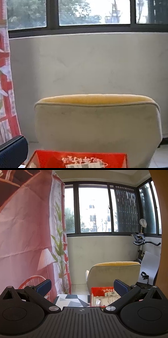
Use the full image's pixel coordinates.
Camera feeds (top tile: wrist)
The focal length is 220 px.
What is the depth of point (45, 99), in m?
0.67
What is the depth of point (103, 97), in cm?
65.5
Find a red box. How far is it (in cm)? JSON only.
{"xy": [79, 159], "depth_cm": 69.1}
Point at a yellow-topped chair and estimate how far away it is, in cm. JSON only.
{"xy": [98, 124], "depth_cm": 68.1}
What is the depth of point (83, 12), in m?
1.93
